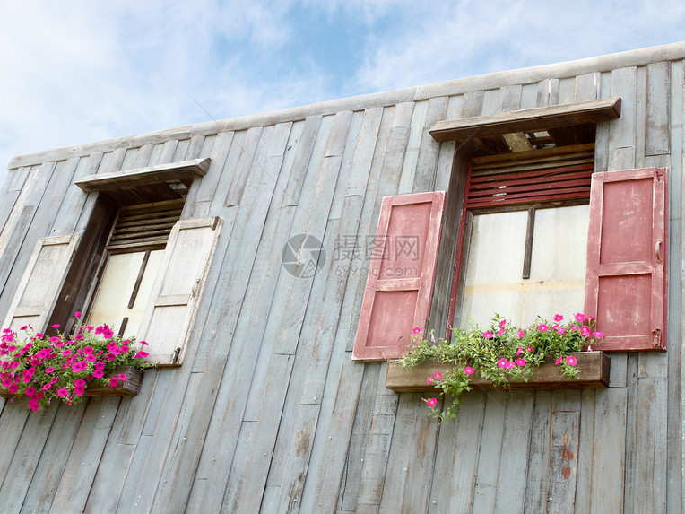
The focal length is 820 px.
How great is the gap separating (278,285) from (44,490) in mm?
1866

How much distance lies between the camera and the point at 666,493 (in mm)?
3490

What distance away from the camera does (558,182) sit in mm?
4886

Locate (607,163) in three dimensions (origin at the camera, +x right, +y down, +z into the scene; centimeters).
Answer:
(147, -52, 454)

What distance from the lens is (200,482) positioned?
4555mm

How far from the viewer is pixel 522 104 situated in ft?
16.6

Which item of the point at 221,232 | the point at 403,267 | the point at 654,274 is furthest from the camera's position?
the point at 221,232

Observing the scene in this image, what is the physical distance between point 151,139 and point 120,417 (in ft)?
7.88

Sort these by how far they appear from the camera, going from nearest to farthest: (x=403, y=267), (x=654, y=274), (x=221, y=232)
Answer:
(x=654, y=274)
(x=403, y=267)
(x=221, y=232)

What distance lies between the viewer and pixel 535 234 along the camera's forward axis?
15.7 ft

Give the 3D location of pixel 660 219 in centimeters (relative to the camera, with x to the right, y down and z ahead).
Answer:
(161, -19, 414)

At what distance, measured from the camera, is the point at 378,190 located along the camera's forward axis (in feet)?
17.0

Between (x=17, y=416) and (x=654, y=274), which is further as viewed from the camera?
(x=17, y=416)

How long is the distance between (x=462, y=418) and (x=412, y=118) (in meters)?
2.17

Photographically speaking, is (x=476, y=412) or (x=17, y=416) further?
(x=17, y=416)

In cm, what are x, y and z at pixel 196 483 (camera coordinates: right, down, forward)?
(-81, 126, 456)

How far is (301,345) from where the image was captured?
4.80m

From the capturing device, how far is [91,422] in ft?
16.8

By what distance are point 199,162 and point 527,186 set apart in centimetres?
237

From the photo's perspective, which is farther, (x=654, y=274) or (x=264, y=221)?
(x=264, y=221)

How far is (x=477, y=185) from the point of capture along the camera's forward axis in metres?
5.17

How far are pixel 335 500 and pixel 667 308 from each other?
1.89 m

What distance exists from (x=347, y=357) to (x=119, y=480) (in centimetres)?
151
